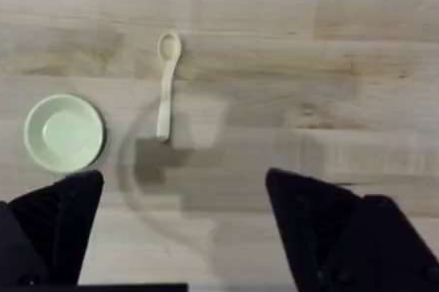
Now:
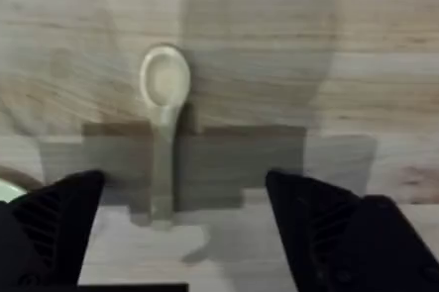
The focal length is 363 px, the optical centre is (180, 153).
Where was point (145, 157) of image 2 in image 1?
[157, 92]
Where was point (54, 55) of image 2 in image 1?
[116, 36]
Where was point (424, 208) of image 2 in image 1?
[318, 132]
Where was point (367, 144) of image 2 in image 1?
[276, 88]
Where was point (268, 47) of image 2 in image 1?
[219, 34]
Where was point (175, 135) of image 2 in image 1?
[173, 79]
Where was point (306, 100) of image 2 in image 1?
[241, 62]
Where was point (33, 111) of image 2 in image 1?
[101, 64]
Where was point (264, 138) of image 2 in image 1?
[220, 83]
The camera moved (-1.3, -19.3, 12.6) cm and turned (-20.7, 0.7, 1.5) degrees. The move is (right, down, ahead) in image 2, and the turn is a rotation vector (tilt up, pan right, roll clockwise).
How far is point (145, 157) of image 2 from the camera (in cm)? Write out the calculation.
In image 1: (157, 92)
Lens distortion: small
With the camera's turn undone = (157, 92) rotated by (20.7, -0.7, -1.5) degrees = (145, -58)
Shift in y = -58 - 157 = -215 px
Pixels from centre = -58 - 153 = -211 px
Depth = (focal length · move down - pixels from centre · move ahead) / shift = (363 · (-19.3) - (-211) · 12.6) / (-215) = (-7005.9 - (-2658.6)) / (-215) = -4347.3 / (-215) = 20.2 cm
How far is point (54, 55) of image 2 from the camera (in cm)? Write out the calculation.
In image 1: (116, 36)
Lens distortion: small
With the camera's turn undone = (116, 36) rotated by (20.7, -0.7, -1.5) degrees = (91, -135)
Shift in y = -135 - 55 = -190 px
Pixels from centre = -135 - 153 = -288 px
Depth = (focal length · move down - pixels from centre · move ahead) / shift = (363 · (-19.3) - (-288) · 12.6) / (-190) = (-7005.9 - (-3628.8)) / (-190) = -3377.1 / (-190) = 17.8 cm
